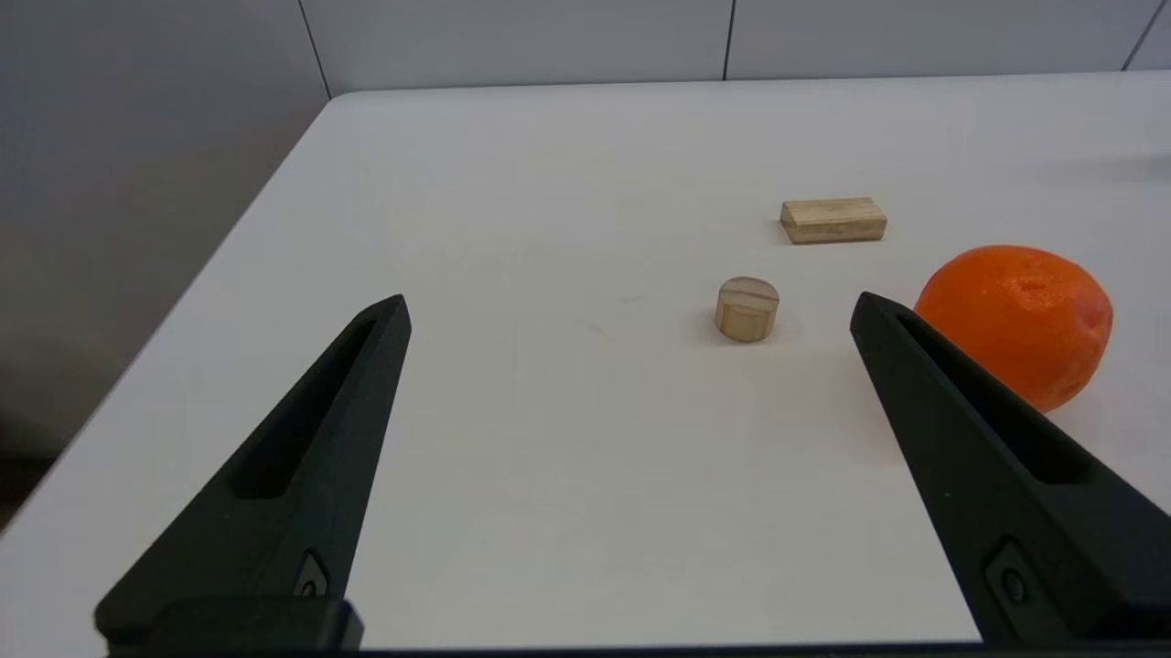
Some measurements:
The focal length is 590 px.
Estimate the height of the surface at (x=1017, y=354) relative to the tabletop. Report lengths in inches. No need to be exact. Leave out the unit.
2

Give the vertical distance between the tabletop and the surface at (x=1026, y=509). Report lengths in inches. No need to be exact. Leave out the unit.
6

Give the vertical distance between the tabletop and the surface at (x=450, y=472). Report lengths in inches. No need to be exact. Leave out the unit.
0

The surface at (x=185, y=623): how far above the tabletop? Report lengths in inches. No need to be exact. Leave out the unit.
6

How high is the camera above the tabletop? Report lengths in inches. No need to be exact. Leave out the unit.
9

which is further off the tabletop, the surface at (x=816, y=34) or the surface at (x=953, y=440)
surface at (x=953, y=440)

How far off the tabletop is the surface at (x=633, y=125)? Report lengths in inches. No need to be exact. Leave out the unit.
0

